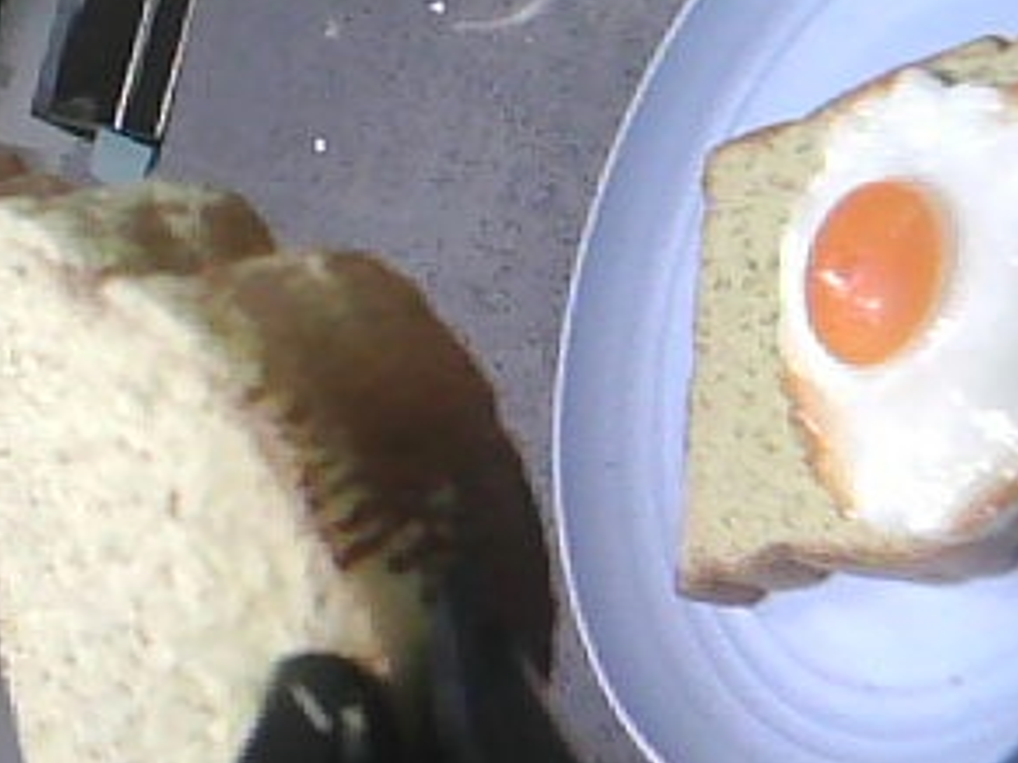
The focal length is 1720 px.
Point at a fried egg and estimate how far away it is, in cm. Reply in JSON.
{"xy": [946, 260], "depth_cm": 32.3}
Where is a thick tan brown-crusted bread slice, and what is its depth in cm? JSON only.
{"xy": [767, 526], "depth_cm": 36.9}
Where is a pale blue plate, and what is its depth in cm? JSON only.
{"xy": [844, 708], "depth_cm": 36.5}
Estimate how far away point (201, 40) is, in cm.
99.7
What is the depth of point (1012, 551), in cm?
31.8
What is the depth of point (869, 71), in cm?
40.9
